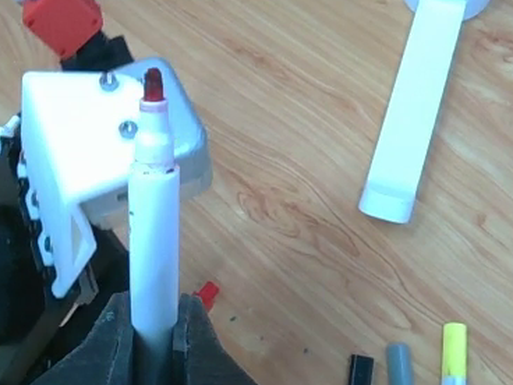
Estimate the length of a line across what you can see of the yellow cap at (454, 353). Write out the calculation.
True span ≈ 2.9 cm
Edge pixels: (454, 322), (454, 375)
Span in pixels = 375 - 322 = 53 px
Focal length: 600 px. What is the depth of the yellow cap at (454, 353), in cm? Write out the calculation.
Distance from the camera = focal length × true span / span in pixels = 600 × 2.9 / 53 = 32.8 cm
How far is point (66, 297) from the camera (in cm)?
19.8
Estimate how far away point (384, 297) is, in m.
0.352
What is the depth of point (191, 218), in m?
0.382
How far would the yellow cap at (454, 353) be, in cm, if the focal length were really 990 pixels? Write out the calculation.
Distance from the camera = focal length × true span / span in pixels = 990 × 2.9 / 53 = 54.2 cm
